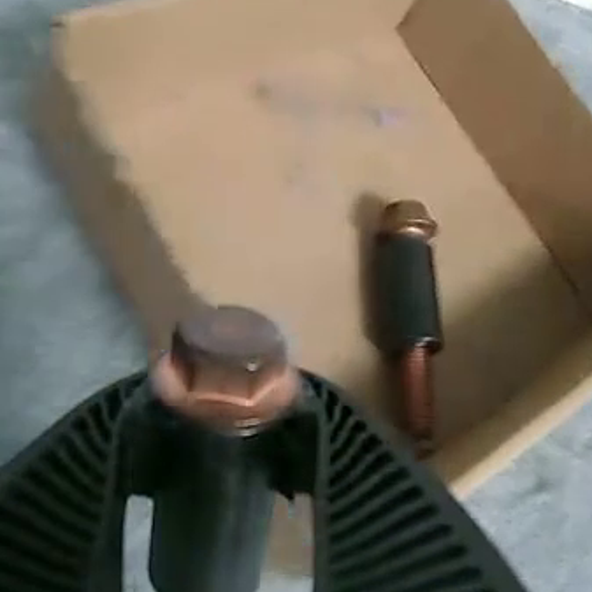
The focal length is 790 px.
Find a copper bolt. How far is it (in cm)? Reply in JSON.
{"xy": [229, 376], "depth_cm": 10.8}
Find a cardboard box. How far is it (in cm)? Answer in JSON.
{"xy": [232, 118], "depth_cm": 26.8}
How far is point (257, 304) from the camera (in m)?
0.240
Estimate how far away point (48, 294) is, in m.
0.219
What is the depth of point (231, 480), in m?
0.111
